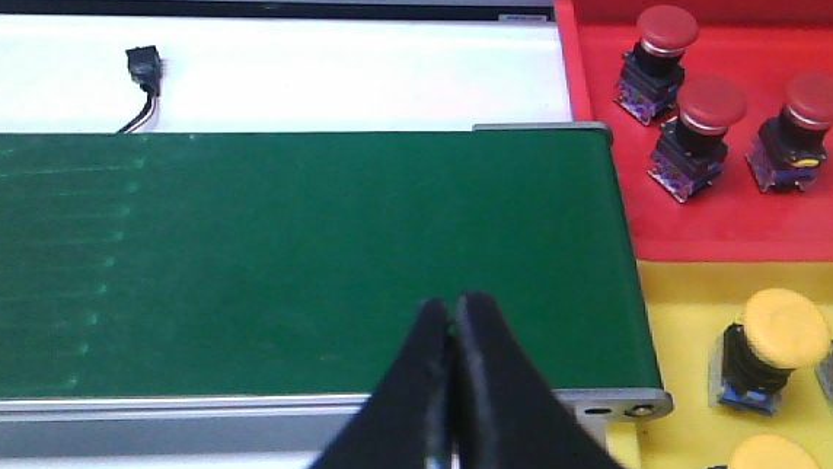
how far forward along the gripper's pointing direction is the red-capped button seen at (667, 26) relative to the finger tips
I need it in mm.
348 millimetres

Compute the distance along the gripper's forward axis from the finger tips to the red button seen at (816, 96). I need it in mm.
296 millimetres

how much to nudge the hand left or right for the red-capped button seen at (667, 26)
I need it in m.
right by 0.128 metres

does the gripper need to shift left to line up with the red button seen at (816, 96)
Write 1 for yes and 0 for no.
0

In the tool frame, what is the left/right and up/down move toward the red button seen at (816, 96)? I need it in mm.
right by 200 millimetres / down by 40 millimetres

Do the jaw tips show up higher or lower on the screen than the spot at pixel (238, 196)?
lower

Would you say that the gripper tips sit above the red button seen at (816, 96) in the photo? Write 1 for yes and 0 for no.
0

